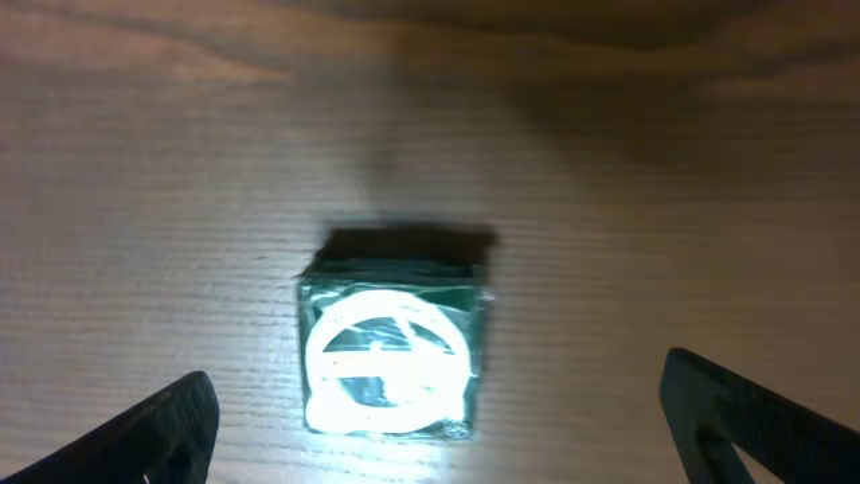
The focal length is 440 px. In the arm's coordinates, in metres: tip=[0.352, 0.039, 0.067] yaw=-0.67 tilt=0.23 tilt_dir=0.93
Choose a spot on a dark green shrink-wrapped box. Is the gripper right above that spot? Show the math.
Dark green shrink-wrapped box: pixel (393, 281)
Where the gripper would land: (427, 315)
Error right in the picture ≈ -0.012 m
Error up in the picture ≈ 0.010 m
Picture right, in the arm's axes = (cos(yaw), sin(yaw)) = (cos(-0.67), sin(-0.67)) = (0.784, -0.621)
Picture up, in the arm's axes = (-sin(yaw), cos(yaw)) = (0.621, 0.784)
Move = error right × picture right + error up × picture up = -0.012 × (0.784, -0.621) + 0.010 × (0.621, 0.784) = (-0.003, 0.015) m
New position = tip + move = (0.352, 0.039) + (-0.003, 0.015) = (0.349, 0.054) m
Distance to move = √((-0.003)² + 0.015²) = 0.015 m
Lined up (within 0.02 m)? 0.015 < 0.02, so yes
